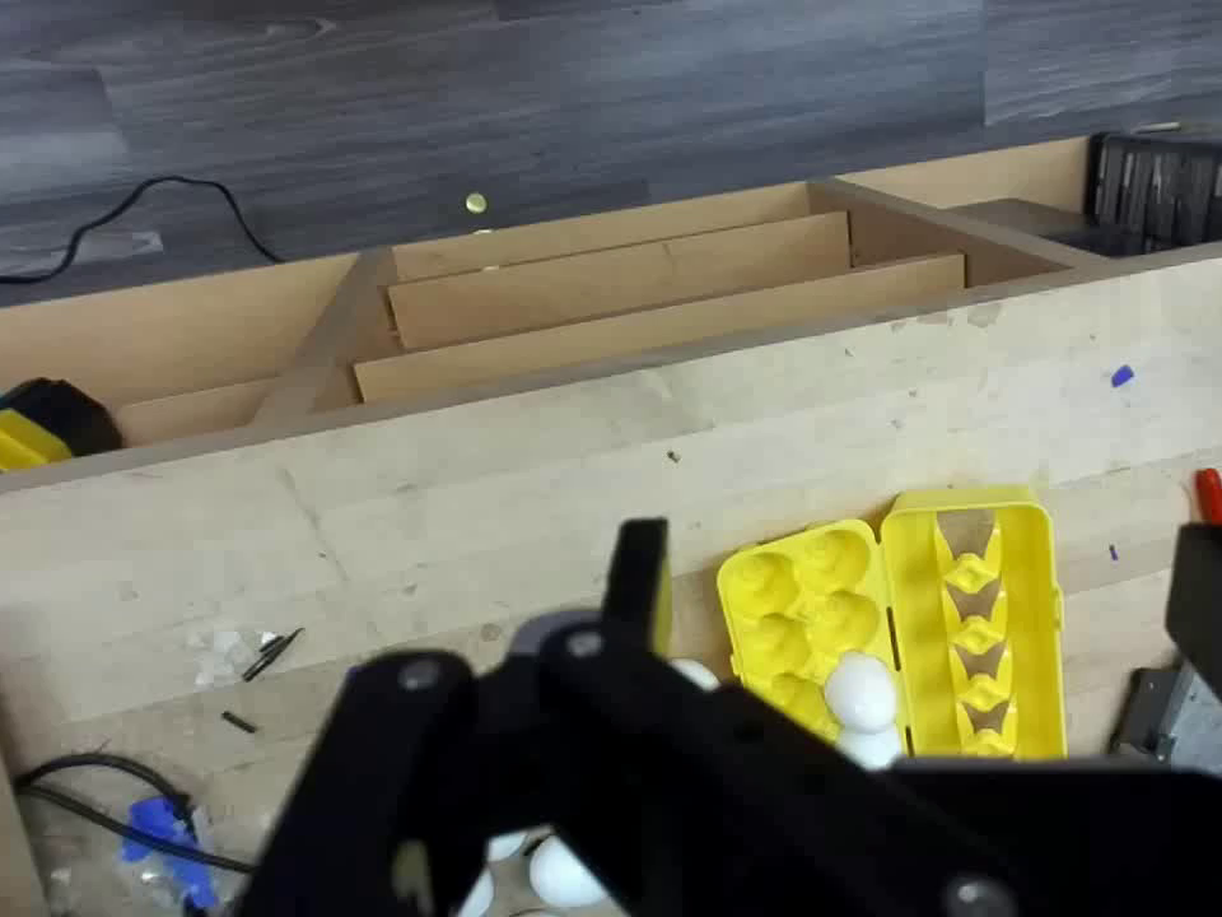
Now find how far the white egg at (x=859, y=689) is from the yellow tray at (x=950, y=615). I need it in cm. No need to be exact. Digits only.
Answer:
8
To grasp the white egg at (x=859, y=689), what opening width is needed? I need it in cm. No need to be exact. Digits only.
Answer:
5
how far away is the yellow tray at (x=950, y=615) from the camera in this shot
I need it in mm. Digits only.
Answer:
622
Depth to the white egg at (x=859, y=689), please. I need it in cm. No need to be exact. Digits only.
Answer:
60
